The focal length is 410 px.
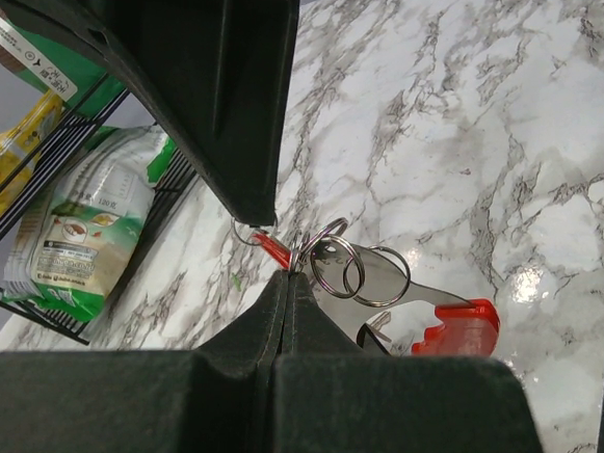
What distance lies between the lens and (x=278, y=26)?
5.68 inches

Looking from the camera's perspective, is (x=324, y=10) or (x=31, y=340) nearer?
(x=31, y=340)

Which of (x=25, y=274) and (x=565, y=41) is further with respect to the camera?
(x=25, y=274)

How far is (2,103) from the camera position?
56.8 cm

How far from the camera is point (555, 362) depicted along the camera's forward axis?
0.724ft

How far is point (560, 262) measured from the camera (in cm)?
25.1

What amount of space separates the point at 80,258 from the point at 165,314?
11.0 cm

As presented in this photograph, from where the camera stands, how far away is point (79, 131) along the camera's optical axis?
1.527 feet

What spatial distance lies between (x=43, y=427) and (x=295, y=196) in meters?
0.399

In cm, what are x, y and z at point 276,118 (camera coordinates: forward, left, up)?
(14.9, 0.9, 3.9)

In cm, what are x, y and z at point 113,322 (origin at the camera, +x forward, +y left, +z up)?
(46.1, 21.3, -10.9)

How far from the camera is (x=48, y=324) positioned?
432 millimetres

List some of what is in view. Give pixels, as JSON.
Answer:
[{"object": "keyring", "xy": [332, 259]}]

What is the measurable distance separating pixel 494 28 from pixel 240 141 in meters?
0.398

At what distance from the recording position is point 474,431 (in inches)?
1.18

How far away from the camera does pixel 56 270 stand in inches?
16.78

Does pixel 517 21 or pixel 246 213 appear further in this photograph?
pixel 517 21

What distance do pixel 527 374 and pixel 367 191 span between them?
20.2cm
